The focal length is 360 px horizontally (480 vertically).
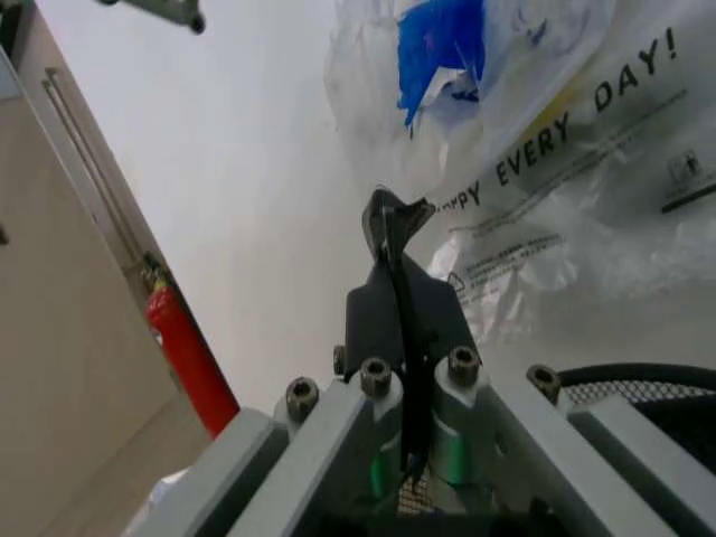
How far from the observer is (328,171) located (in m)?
0.533

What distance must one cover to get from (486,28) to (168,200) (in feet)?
2.125

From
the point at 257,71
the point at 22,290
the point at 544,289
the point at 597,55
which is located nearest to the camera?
the point at 597,55

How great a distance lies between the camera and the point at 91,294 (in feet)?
5.644

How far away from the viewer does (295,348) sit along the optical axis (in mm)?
701

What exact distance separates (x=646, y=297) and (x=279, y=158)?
0.492 m

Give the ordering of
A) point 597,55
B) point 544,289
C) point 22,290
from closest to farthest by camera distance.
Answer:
point 597,55 → point 544,289 → point 22,290

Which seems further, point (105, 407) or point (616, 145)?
point (105, 407)

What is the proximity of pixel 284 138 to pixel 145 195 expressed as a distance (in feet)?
1.310

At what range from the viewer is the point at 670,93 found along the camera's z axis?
0.908ft

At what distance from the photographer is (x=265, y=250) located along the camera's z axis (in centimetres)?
65.0

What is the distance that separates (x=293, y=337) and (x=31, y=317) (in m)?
1.518

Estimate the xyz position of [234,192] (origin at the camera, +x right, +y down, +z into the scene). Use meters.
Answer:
(-0.215, -0.103, 0.640)

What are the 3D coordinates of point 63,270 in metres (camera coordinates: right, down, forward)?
(-1.350, -0.002, 1.648)

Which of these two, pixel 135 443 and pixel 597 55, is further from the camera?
pixel 135 443

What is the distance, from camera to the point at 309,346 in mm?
679

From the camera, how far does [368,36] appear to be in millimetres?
391

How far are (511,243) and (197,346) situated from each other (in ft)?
2.486

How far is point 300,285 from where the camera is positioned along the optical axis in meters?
0.638

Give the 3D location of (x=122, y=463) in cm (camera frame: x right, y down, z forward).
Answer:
(-102.8, 63.6, 157.6)

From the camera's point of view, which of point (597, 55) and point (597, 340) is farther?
point (597, 340)

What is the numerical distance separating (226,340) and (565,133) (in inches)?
27.94

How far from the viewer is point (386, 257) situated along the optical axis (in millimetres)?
134
